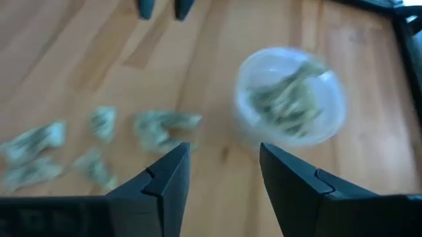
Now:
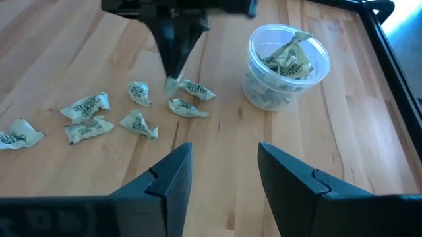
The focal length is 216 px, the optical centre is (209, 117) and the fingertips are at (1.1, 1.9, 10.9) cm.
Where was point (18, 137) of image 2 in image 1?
out of view
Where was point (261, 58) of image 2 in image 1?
[254, 93]
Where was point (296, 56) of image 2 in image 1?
[298, 102]
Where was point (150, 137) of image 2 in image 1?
[106, 187]
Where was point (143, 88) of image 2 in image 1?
[107, 118]
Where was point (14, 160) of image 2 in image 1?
out of view
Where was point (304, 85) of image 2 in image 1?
[307, 144]
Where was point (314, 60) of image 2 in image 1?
[324, 99]
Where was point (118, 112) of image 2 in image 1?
[70, 152]
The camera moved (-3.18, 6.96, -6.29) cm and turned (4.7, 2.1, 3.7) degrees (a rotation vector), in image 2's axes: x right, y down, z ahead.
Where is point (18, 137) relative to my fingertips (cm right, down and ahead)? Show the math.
Match in image 1: out of view, so can't triangulate
Depth ≈ 23.8 cm
Right of the camera ≈ -21.3 cm
Down from the camera ≈ 2.2 cm
Offset = (right, down, depth) − fingertips = (-21.3, 2.2, 23.8) − (1.1, 1.9, 10.9) = (-22.4, 0.3, 12.9) cm
Is that point where the fingertips would close? no
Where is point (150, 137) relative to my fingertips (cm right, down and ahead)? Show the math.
Match in image 1: (106, 187)
Lens distortion: small
Without the rotation = (106, 187) rotated by (-4.7, -2.1, -3.7) degrees = (98, 216)
Disparity in y = 216 − 137 = 79 px
Pixels from centre = 216 − 117 = 99 px
Depth = (focal length × move down − pixels from centre × move ahead) ÷ disparity = (216 × 6.96 − 99 × (-6.29)) ÷ 79 = (1503.36 − (-622.71)) ÷ 79 = 2126.07 ÷ 79 = 26.9 cm
Right of the camera = (x − centre x) × depth ÷ focal length = (150 − 209) × 26.9 ÷ 216 = -7.3 cm
Down from the camera = (y − centre y) × depth ÷ focal length = (137 − 117) × 26.9 ÷ 216 = 2.5 cm
Offset = (right, down, depth) − fingertips = (-7.3, 2.5, 26.9) − (1.1, 1.9, 10.9) = (-8.4, 0.6, 16.0) cm
Is that point where the fingertips would close? no
